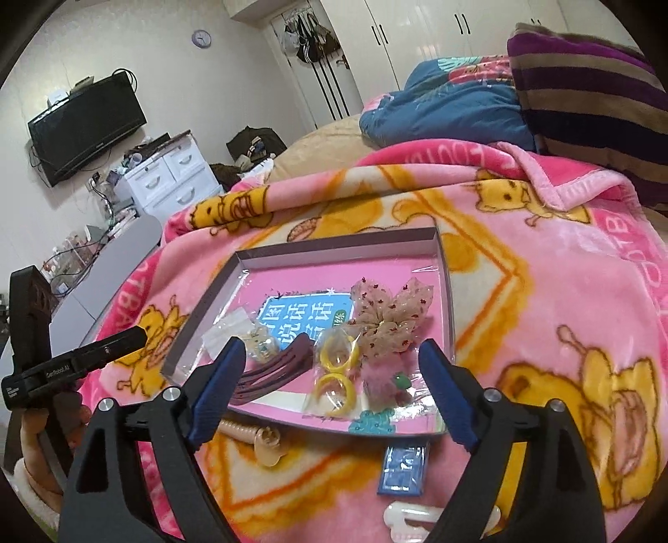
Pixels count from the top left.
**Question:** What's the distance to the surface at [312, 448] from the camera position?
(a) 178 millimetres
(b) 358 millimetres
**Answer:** a

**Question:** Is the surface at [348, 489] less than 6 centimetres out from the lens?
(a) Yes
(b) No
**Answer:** b

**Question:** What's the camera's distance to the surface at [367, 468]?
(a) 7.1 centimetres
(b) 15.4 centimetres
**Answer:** b

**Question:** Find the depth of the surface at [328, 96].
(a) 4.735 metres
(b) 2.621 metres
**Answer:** b

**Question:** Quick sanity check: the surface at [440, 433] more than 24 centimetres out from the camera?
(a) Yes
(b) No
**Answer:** b

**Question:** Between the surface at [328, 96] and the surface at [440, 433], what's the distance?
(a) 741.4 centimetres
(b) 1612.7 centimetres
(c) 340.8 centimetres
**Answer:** c

